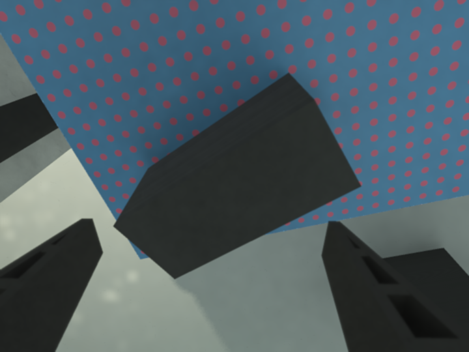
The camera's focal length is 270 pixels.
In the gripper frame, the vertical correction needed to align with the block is 10 millimeters up.
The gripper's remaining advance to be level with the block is 24 millimeters.
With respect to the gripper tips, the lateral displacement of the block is 10 millimeters right.
